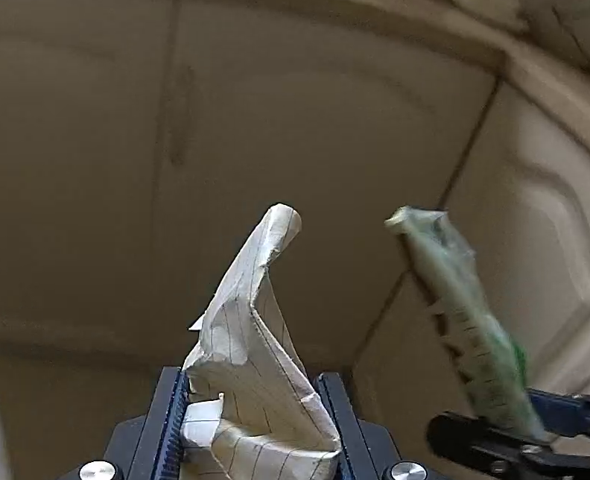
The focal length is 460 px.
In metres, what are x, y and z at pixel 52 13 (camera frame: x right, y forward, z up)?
(-0.288, 0.493, 0.286)

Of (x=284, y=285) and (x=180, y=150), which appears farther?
(x=284, y=285)

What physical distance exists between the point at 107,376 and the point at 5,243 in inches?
15.08

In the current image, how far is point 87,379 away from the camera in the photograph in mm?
923

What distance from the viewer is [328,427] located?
0.313 feet

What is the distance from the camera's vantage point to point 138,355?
0.939m

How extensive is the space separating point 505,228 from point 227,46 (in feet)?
1.467

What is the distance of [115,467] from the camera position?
7.5 cm

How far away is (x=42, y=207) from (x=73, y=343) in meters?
0.346

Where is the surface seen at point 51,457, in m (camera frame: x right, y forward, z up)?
(-0.461, 0.771, -0.414)

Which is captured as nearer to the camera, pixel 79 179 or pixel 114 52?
pixel 114 52

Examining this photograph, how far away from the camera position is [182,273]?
0.810 m

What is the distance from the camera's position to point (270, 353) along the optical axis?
0.103m

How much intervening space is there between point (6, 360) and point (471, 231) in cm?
95.1

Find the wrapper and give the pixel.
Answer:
[462,314]

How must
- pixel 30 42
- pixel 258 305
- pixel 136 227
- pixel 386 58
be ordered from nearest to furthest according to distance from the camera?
pixel 258 305
pixel 30 42
pixel 386 58
pixel 136 227

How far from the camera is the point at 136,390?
0.941 metres

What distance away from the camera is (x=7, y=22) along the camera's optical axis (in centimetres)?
48.4
